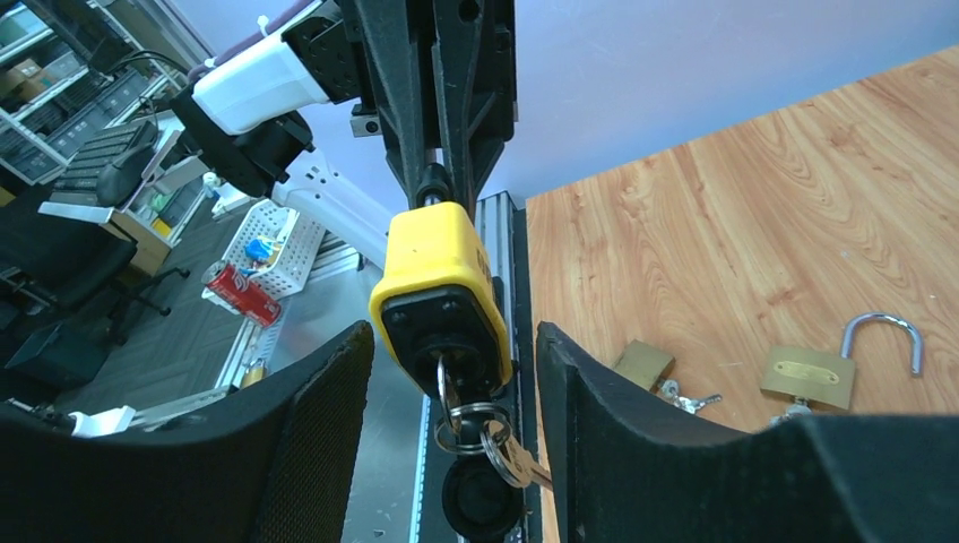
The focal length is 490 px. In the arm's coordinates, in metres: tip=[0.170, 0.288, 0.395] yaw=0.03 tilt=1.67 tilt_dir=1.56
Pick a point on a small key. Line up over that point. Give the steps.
Small key: pixel (520, 470)
Going straight down, the gripper lands at: (455, 332)
Gap right in the image ≈ 0.016 m
Gap up in the image ≈ -0.043 m
Image right, in the arm's axes = (cos(yaw), sin(yaw)) = (cos(0.03), sin(0.03)) = (1.000, 0.030)
Image up, in the arm's axes = (-sin(yaw), cos(yaw)) = (-0.030, 1.000)
Move = gap right * image right + gap up * image up = 0.016 * (1.000, 0.030) + (-0.043) * (-0.030, 1.000) = (0.017, -0.043) m
New position = tip + move = (0.170, 0.288) + (0.017, -0.043) = (0.187, 0.245) m
Length of the move = sqrt(0.017^2 + (-0.043)^2) = 0.046 m
Lined up before the move (within 0.02 m)? 0.046 >= 0.02, so no
